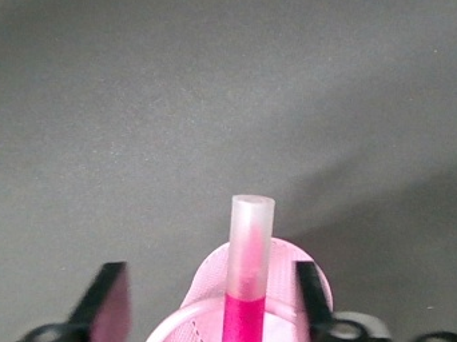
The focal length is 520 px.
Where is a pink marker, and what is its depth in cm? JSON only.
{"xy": [253, 215], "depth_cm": 18.0}
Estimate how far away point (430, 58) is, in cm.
28.3
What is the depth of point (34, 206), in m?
0.309
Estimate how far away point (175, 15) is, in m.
0.296
